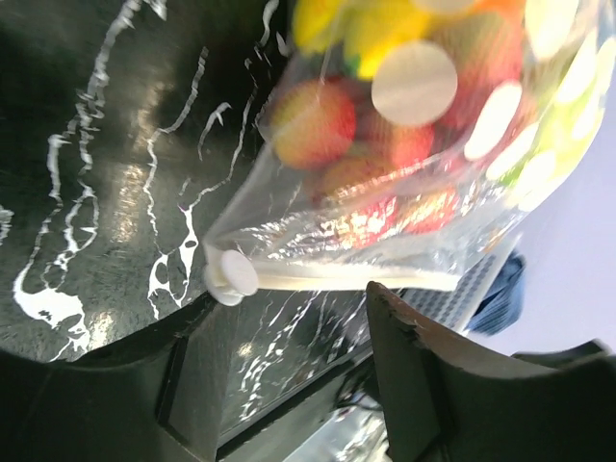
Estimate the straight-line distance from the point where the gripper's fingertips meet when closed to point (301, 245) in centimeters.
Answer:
1.5

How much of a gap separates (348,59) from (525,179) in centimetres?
12.4

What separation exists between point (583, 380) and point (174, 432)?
76 millimetres

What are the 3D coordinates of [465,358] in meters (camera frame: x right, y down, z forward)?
(0.032, 0.026, 0.077)

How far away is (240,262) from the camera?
0.124m

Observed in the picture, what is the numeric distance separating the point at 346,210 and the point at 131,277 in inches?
4.01

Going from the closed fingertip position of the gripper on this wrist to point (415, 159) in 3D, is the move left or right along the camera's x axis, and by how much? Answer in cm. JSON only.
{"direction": "right", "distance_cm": 4.2}

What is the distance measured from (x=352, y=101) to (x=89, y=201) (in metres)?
0.104

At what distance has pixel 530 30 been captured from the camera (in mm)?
126

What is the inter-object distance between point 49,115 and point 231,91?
0.235 ft

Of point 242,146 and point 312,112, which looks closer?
point 312,112

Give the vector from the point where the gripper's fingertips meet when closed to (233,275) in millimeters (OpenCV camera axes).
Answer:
(-22, -6, -29)

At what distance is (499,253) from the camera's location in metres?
0.525

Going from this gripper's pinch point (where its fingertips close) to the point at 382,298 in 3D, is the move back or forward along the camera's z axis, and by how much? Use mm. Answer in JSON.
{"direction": "back", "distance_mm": 27}

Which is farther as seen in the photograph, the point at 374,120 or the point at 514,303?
the point at 514,303

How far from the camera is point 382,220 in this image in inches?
6.38

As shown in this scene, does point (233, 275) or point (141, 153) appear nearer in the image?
point (233, 275)

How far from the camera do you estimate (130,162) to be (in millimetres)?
143

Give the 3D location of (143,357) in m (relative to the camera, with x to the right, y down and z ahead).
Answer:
(-0.031, 0.023, 0.070)

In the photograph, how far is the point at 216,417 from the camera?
119 mm

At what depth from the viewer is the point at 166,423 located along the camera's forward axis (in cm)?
7.5

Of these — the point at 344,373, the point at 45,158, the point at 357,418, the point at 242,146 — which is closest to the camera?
the point at 45,158

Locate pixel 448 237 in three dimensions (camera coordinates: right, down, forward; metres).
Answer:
(0.078, 0.002, 0.211)

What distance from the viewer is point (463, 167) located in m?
0.157

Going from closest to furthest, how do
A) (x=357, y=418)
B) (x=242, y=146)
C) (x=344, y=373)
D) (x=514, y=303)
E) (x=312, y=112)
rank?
(x=312, y=112) < (x=242, y=146) < (x=344, y=373) < (x=514, y=303) < (x=357, y=418)

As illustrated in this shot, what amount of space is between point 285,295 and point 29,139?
20.9 centimetres

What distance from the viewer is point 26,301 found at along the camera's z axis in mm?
137
